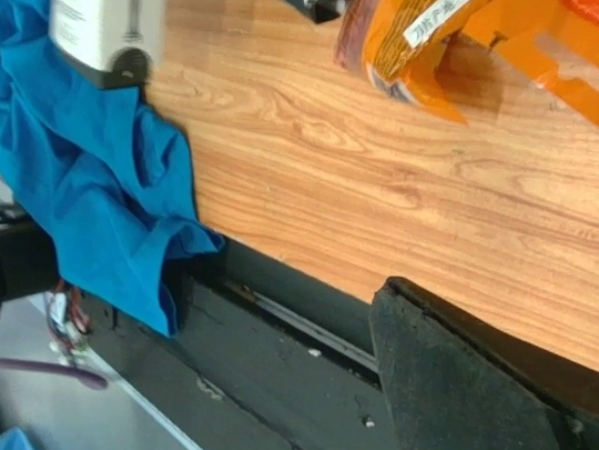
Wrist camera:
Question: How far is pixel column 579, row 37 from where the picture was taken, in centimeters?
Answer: The camera is 23.2 cm from pixel column 579, row 37.

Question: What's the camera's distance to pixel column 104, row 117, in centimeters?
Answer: Approximately 46.4 cm.

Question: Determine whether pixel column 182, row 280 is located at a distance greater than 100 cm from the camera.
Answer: No

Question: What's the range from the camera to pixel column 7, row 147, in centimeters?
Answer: About 52.2 cm from the camera.

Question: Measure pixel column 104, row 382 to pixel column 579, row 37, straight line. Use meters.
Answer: About 0.465 m.

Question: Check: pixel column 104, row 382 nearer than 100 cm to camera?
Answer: Yes

